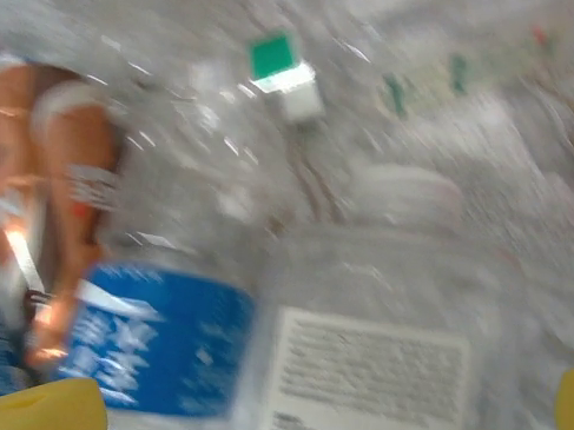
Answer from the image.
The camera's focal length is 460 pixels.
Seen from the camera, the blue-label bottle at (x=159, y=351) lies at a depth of 6.0 in.
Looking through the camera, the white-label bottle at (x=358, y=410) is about 5.5 in away.
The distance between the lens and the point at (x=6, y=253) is 8.0 in.
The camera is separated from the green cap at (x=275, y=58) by 7.6 in.
